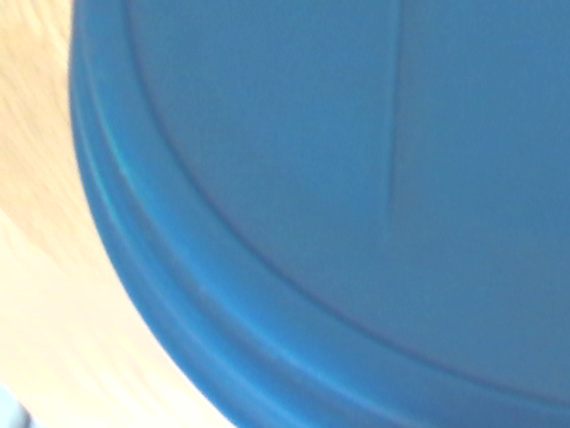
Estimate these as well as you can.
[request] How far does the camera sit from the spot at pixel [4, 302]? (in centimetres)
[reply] Estimated at 39.1 centimetres.
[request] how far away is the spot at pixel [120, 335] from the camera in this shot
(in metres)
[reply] About 0.399 metres.
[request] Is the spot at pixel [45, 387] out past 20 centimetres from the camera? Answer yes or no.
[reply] Yes.
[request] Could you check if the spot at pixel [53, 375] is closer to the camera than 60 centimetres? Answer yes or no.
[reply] Yes.
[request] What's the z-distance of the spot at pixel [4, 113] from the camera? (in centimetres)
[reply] 36.1 centimetres.
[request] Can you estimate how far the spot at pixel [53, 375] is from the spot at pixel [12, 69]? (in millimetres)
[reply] My estimate is 128 millimetres.
